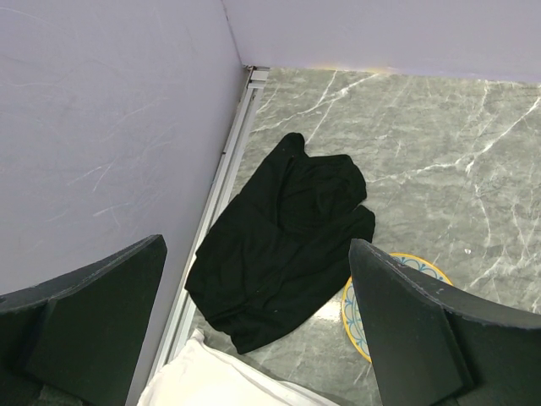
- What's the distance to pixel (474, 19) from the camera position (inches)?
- Roughly 16.9 inches.
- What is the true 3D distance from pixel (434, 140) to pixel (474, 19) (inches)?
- Roughly 6.3 inches.
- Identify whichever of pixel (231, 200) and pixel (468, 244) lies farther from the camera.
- Pixel (231, 200).
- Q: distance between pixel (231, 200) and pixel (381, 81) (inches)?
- Roughly 12.0 inches.
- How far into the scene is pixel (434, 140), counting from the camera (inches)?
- Roughly 18.5 inches.
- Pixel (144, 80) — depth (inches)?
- Roughly 13.8 inches.
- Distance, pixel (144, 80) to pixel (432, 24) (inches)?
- Roughly 15.3 inches.
